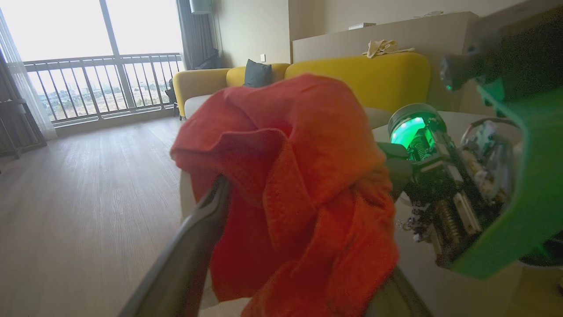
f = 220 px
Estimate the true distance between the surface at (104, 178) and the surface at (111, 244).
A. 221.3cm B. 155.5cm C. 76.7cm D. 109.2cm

C.

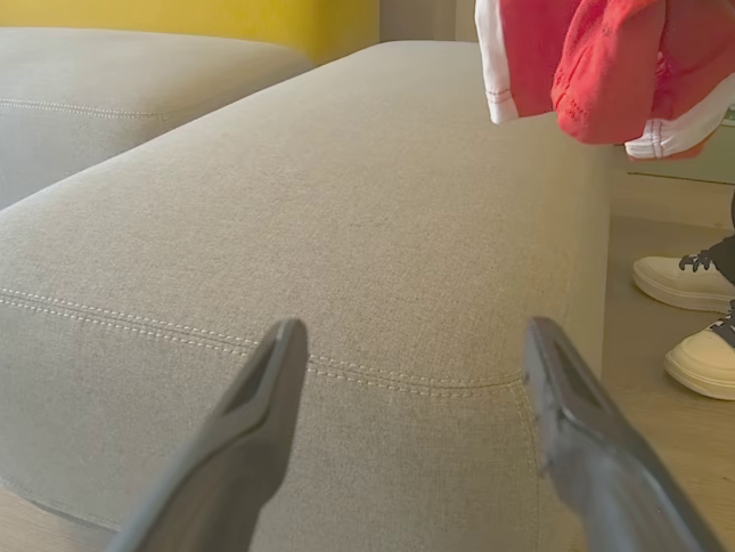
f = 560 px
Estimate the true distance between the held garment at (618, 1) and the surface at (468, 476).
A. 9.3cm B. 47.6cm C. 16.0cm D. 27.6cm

D.

